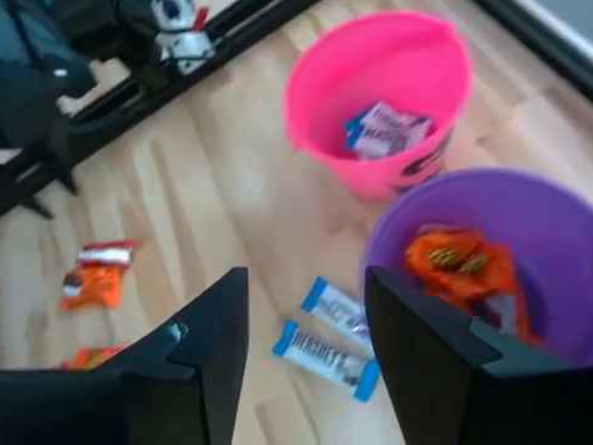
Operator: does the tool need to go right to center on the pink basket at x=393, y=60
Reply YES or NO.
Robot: YES
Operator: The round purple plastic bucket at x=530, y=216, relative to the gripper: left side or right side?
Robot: right
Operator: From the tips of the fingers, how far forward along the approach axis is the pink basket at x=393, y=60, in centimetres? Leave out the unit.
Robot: 30.7
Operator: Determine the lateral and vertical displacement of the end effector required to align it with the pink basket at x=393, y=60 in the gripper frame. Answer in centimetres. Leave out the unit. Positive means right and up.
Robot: [9.6, 6.4]
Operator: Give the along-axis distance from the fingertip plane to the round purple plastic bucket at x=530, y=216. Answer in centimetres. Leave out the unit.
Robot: 16.4
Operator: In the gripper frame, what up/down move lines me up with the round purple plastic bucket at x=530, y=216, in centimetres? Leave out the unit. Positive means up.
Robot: -3.8
